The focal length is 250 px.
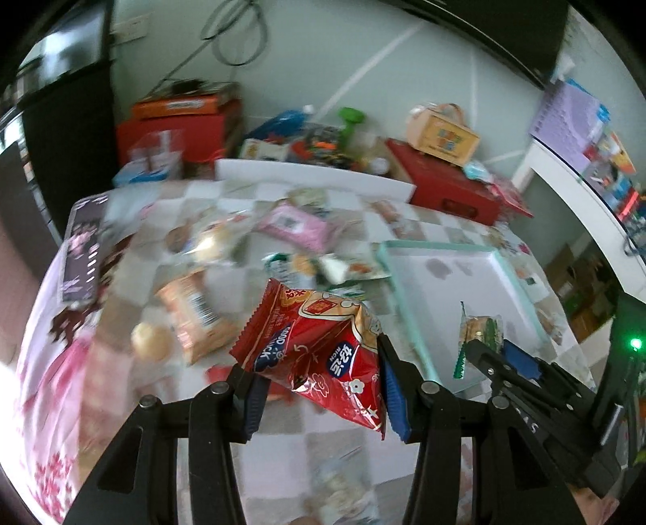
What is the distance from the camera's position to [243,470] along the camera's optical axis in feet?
0.56

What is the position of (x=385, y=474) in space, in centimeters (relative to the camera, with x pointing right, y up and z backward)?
(6.5, -20.0, -18.8)

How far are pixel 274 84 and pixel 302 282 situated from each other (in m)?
0.61

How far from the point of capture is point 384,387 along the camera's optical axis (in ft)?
0.30

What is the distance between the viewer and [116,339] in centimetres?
19.4

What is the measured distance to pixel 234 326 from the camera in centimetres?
23.7

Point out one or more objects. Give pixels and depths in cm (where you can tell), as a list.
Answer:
- orange packet (194, 315): 21.6 cm
- round bun (152, 343): 19.5 cm
- pink packet (297, 226): 33.2 cm
- white desk (582, 202)
- red snack packet (319, 347): 9.3 cm

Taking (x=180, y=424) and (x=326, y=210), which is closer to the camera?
(x=180, y=424)

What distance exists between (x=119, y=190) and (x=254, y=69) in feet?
1.54

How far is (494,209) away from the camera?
60.8cm

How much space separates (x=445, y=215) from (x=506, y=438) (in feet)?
1.79

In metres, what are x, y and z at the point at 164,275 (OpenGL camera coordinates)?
(-0.202, 0.004, -0.274)

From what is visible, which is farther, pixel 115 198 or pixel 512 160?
pixel 512 160

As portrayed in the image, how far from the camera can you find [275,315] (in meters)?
0.10

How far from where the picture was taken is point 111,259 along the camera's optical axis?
0.26 m

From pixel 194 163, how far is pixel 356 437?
620 mm

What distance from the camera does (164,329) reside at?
0.765ft

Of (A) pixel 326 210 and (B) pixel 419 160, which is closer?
(A) pixel 326 210
